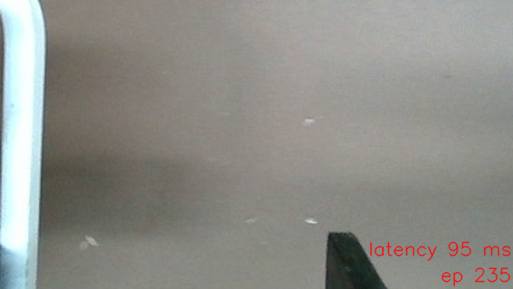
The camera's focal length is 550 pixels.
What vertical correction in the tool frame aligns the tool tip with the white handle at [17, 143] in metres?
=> Looks like 0.045 meters up.
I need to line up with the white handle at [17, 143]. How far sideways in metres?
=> Roughly 0.036 meters left.
